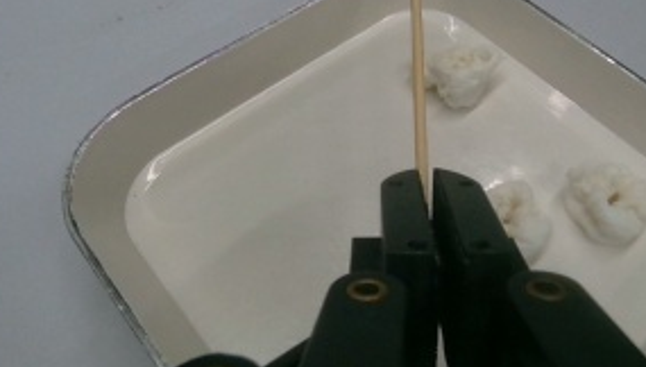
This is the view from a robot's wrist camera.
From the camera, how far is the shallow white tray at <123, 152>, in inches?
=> 5.6 inches
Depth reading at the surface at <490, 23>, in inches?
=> 6.7 inches
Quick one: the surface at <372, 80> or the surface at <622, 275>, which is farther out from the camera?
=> The surface at <372, 80>
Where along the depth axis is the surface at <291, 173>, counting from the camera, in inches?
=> 5.9 inches
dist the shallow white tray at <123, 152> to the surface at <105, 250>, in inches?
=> 1.2 inches
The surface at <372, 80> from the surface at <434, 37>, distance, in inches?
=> 1.2 inches
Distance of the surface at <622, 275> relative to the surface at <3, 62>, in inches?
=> 8.2 inches
